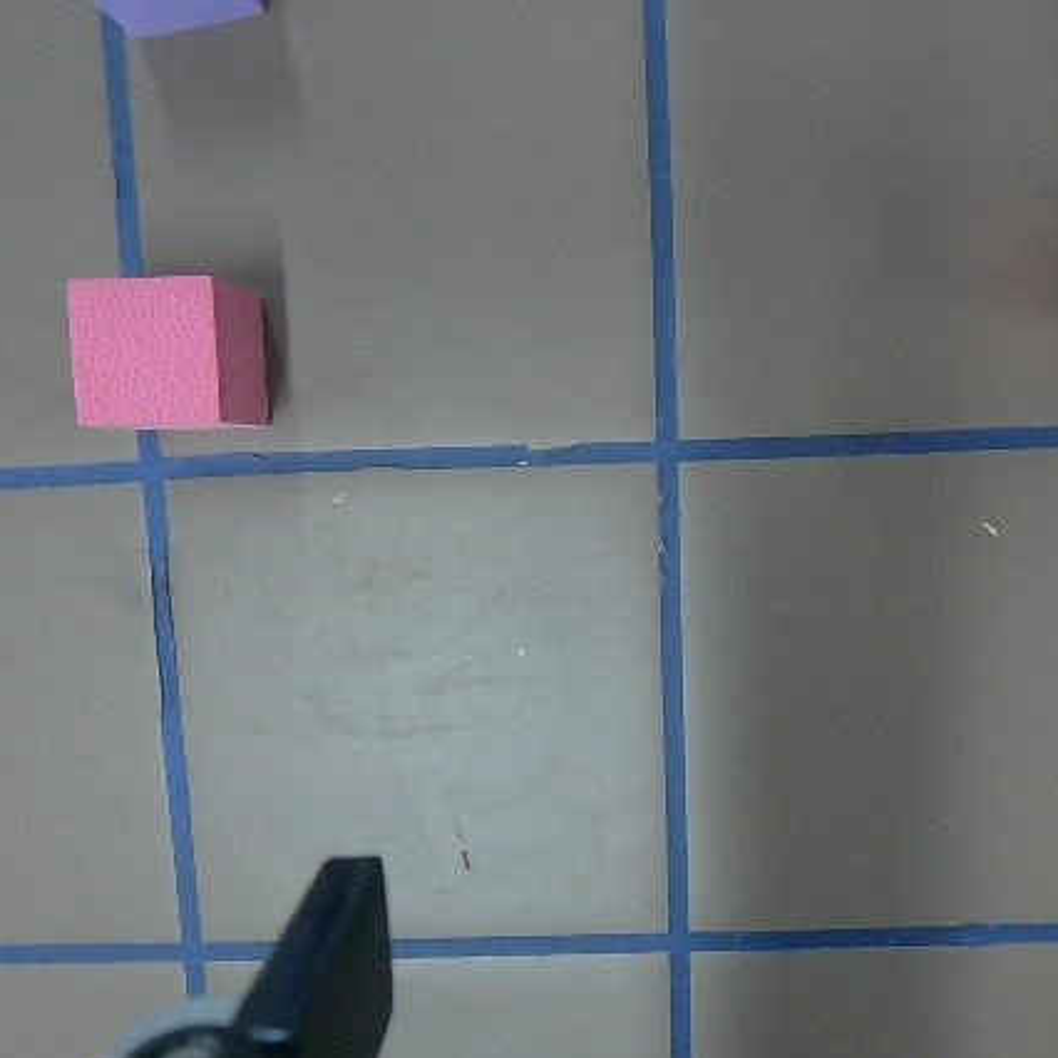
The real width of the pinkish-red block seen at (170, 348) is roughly 7.7 cm.
